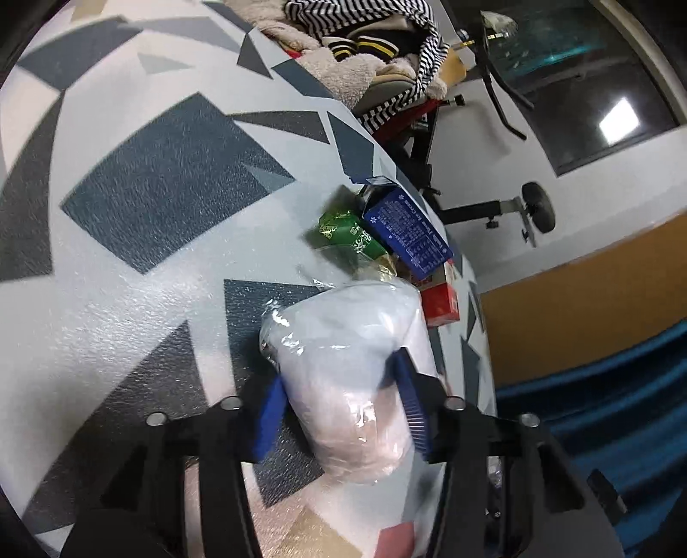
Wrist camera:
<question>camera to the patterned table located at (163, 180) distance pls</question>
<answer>Roughly 4.6 inches.</answer>
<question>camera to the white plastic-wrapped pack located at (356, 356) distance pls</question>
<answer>Roughly 4.2 inches.</answer>
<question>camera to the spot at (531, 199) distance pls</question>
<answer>Roughly 28.7 inches.</answer>
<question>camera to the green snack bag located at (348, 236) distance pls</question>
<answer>Roughly 7.6 inches.</answer>
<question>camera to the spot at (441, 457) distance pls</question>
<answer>Roughly 2.5 inches.</answer>
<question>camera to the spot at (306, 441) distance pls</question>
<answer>Roughly 5.3 inches.</answer>
